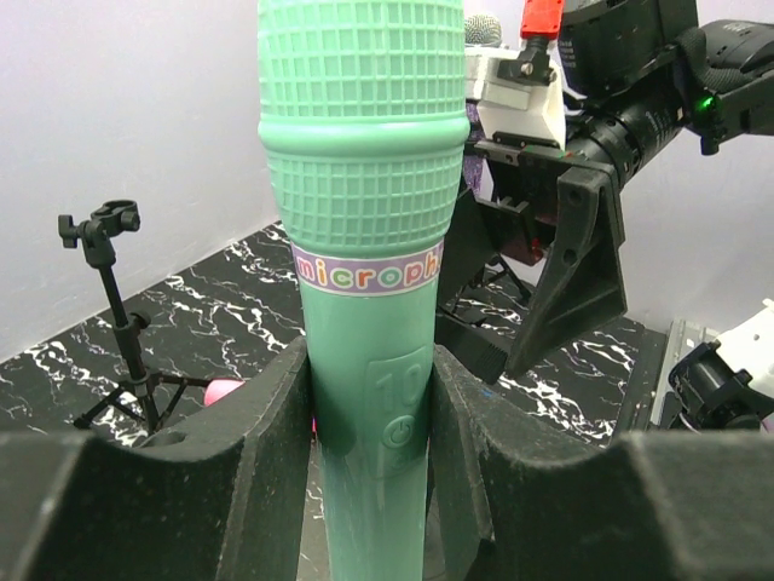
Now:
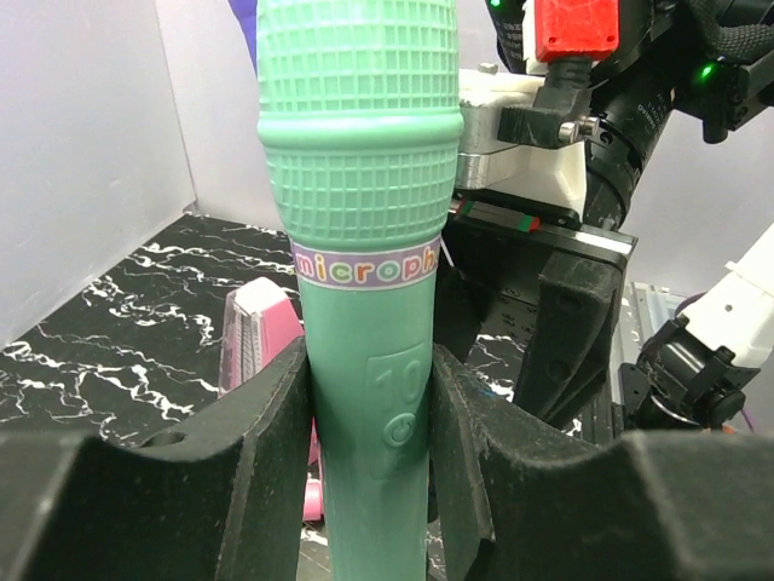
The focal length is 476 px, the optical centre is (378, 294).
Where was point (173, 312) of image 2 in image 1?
[288, 276]
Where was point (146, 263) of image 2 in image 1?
[275, 237]
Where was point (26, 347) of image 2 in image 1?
[180, 281]
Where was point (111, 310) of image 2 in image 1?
[243, 266]
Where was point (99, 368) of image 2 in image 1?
[228, 305]
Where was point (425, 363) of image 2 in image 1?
moved
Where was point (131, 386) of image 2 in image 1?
[249, 322]
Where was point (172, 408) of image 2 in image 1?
[275, 343]
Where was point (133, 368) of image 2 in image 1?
[252, 310]
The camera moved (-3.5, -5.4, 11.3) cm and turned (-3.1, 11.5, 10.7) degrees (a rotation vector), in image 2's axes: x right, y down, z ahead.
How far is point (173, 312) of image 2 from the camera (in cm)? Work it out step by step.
Same point in image 1: (288, 276)
Lens distortion: small
Without the rotation = (288, 276) rotated by (3.1, -11.5, -10.7) degrees = (179, 276)
Disparity in y = 276 - 312 = -36 px
Pixels from centre = 276 - 294 = -18 px
Depth = (focal length · move down - pixels from centre · move ahead) / disparity = (476 · (-5.4) - (-18) · 11.3) / (-36) = (-2570.4 - (-203.4)) / (-36) = -2367 / (-36) = 65.8 cm
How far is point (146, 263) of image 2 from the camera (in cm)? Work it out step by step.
Same point in image 1: (275, 237)
Lens distortion: small
Without the rotation = (275, 237) rotated by (3.1, -11.5, -10.7) degrees = (156, 237)
Disparity in y = 237 - 263 = -26 px
Pixels from centre = 237 - 294 = -57 px
Depth = (focal length · move down - pixels from centre · move ahead) / disparity = (476 · (-5.4) - (-57) · 11.3) / (-26) = (-2570.4 - (-644.1)) / (-26) = -1926.3 / (-26) = 74.1 cm
